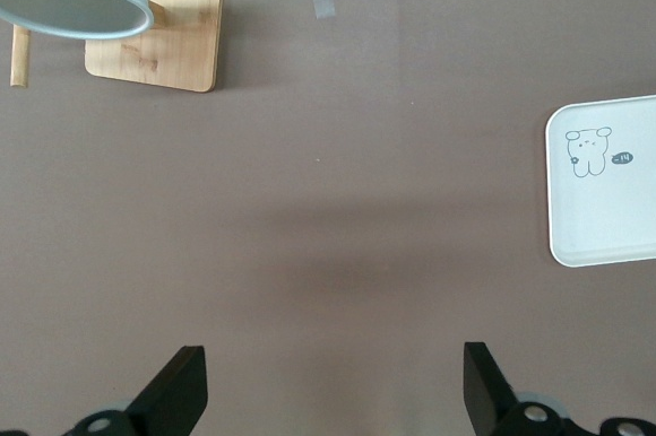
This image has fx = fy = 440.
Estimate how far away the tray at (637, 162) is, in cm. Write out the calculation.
Actual size: about 21.8 cm
Opposite edges: (629, 98), (646, 258)
Apparent size = sqrt((646 - 629)^2 + (258 - 98)^2) = 161 px
Depth = focal length * actual size / apparent size = 440 * 21.8 / 161 = 59.6 cm
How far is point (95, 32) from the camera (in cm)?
33.7
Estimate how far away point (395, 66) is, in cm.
55.2
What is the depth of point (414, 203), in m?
0.584
